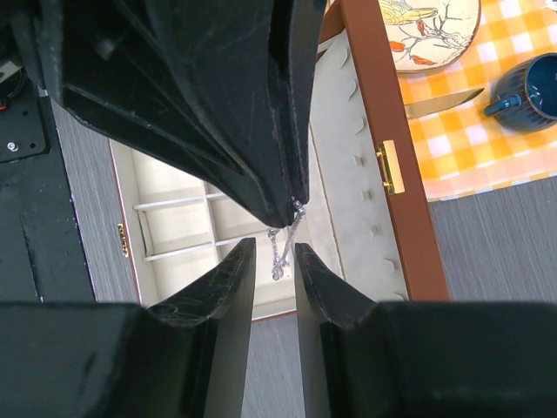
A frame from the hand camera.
If the photo were rotated 360 degrees, which side would the knife at (419, 109) end up on, left or right?
A: left B: right
B: right

If the picture were flipped upside down, would the gold clasp at (393, 182) be below the knife at (419, 109)?
A: no B: yes
A: no

If you convert top-origin pixel y to y-up coordinates using y' = height - y, which has the smaller y', the gold clasp at (393, 182) or the knife at (419, 109)?
A: the knife B: the gold clasp
B: the gold clasp

If both were identical tools, which would look smaller to this wrist camera, the knife at (419, 109) or the gold clasp at (393, 182)?
A: the gold clasp B: the knife
B: the knife

If you stood beside the camera facing the same way as the lens, which side is the gold clasp at (393, 182) on, left or right?
A: left B: right
B: right

